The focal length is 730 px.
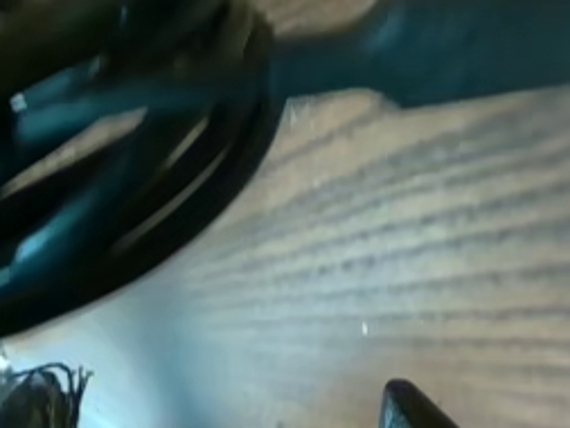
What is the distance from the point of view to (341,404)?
23.7 centimetres

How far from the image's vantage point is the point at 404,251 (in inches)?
6.85

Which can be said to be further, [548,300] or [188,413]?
[188,413]

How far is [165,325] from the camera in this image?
13.01 inches

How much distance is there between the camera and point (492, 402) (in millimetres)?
178

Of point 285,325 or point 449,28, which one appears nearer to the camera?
point 449,28

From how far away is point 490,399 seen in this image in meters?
0.178

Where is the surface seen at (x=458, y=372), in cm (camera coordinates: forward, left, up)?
(18.2, -4.1, -3.8)

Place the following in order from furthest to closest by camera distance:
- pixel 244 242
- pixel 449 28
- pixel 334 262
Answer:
pixel 244 242, pixel 334 262, pixel 449 28

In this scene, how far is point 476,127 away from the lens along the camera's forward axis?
0.139 meters

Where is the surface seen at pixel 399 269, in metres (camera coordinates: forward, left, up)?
(0.179, -0.027, -0.013)

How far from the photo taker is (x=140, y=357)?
1.270ft

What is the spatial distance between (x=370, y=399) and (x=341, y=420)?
2.5 centimetres

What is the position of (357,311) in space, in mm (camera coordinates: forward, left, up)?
(203, -19, -26)

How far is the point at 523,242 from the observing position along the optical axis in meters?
0.145

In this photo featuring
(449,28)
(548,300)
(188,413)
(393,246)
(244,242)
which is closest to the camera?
(449,28)

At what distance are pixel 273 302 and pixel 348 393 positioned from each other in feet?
0.116

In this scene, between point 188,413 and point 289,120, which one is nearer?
point 289,120

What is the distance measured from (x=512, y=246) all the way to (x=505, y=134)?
0.98 inches

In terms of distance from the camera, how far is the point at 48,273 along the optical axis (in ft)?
0.379

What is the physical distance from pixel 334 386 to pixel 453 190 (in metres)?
0.102

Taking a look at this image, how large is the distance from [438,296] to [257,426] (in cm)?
15.4

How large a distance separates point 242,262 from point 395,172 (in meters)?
0.091
